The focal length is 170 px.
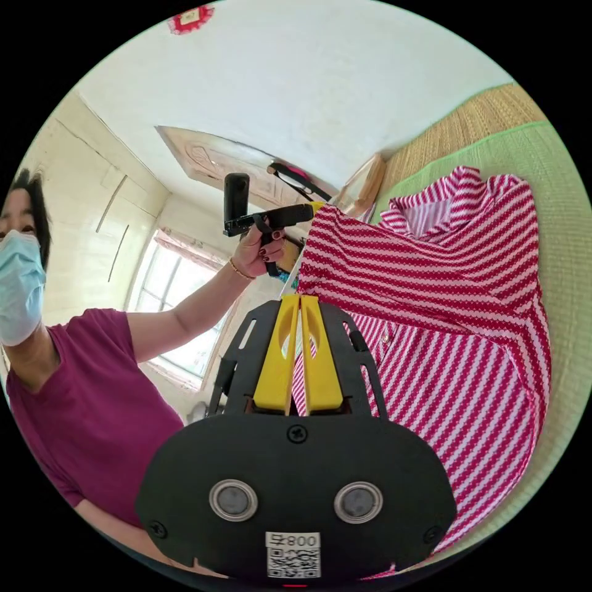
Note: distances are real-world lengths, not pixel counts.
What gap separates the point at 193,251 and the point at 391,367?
3.867m

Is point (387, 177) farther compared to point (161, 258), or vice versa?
point (161, 258)

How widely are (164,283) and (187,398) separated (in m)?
2.802

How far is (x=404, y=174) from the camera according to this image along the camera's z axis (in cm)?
44.5

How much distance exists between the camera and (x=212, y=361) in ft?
11.202

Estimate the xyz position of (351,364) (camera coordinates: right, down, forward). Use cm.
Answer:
(2.4, 2.9, 7.3)

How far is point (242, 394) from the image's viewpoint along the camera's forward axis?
0.061m

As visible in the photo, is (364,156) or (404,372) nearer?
(404,372)

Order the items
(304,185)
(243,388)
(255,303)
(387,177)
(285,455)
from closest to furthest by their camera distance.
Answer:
1. (285,455)
2. (243,388)
3. (387,177)
4. (304,185)
5. (255,303)

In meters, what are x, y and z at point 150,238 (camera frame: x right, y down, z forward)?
(-3.331, -1.399, 2.908)

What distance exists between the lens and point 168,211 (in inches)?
114.38

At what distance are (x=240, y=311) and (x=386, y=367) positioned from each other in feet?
10.232

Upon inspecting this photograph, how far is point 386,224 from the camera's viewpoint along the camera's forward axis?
464 mm

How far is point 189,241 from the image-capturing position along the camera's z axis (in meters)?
3.058

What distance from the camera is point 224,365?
7.1 centimetres

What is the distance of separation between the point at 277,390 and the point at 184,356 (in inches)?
172.55

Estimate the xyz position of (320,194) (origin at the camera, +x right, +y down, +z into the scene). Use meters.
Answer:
(0.147, -0.695, 1.012)

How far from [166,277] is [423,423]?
173.66 inches

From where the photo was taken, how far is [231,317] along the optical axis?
312.8 centimetres

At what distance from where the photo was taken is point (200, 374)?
3.480 metres

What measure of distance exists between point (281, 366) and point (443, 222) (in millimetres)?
375

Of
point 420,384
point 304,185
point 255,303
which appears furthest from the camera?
point 255,303
